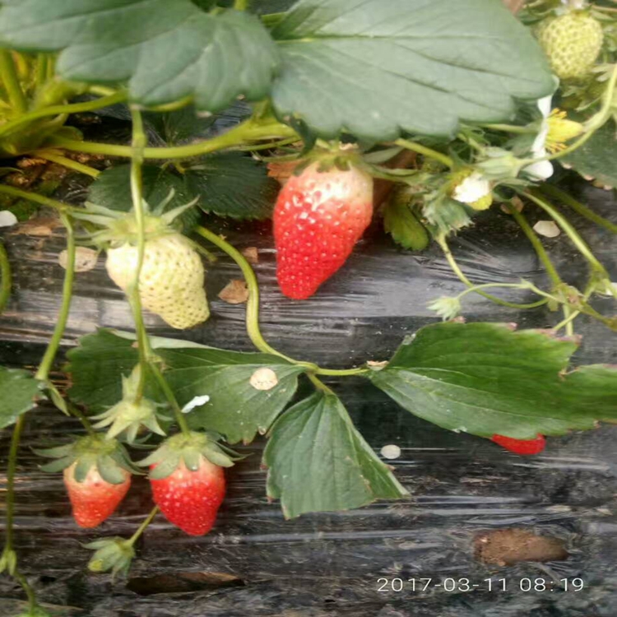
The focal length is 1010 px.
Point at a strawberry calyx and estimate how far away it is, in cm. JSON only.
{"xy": [127, 222], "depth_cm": 31.3}
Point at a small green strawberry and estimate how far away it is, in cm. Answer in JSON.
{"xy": [130, 411], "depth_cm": 31.5}
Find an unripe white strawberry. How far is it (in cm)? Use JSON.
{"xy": [159, 262], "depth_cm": 31.4}
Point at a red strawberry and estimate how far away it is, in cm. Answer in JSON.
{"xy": [318, 225], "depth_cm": 32.6}
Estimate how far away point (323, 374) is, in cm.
37.0
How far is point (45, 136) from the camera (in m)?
0.350
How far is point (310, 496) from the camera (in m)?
0.359
